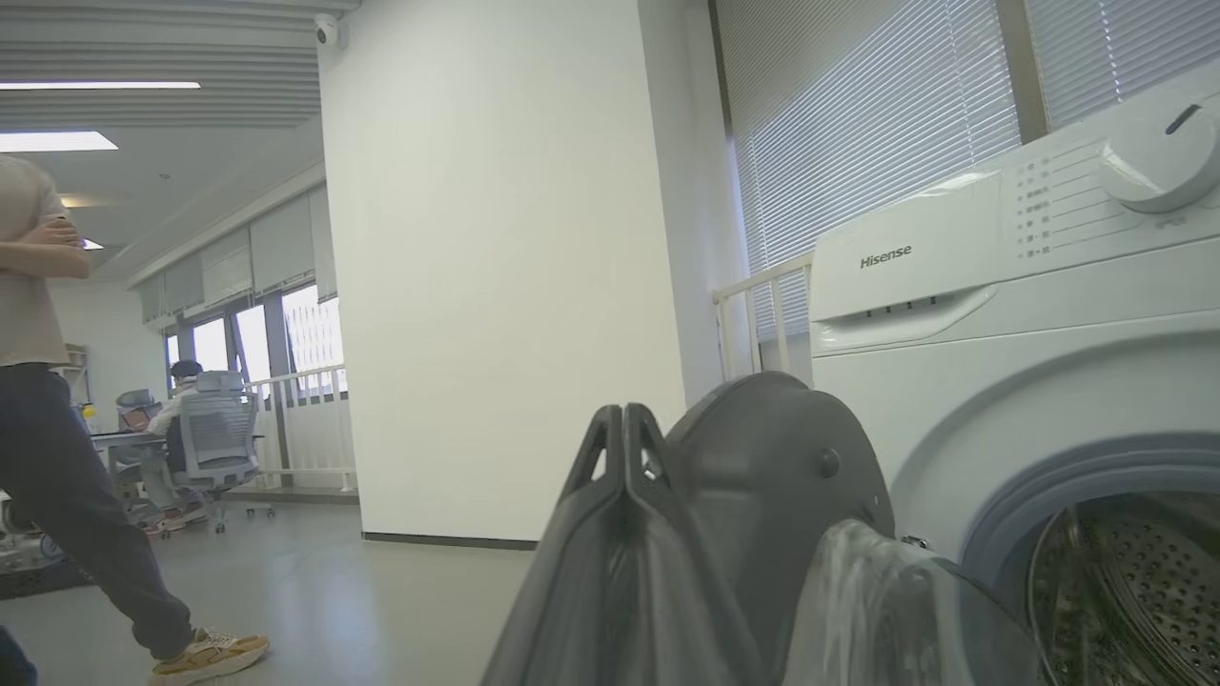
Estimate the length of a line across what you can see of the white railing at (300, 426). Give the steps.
True span: about 71.3 cm
Edges: (295, 372), (307, 486)
Apparent span = sqrt((307 - 295)^2 + (486 - 372)^2) = 115 px
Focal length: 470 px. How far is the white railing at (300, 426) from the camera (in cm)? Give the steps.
Depth = focal length * true span / apparent span = 470 * 71.3 / 115 = 291.4 cm
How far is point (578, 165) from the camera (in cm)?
169.6
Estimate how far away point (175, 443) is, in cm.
240.8
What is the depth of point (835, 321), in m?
0.453
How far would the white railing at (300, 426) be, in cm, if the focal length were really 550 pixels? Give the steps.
Depth = focal length * true span / apparent span = 550 * 71.3 / 115 = 341.0 cm
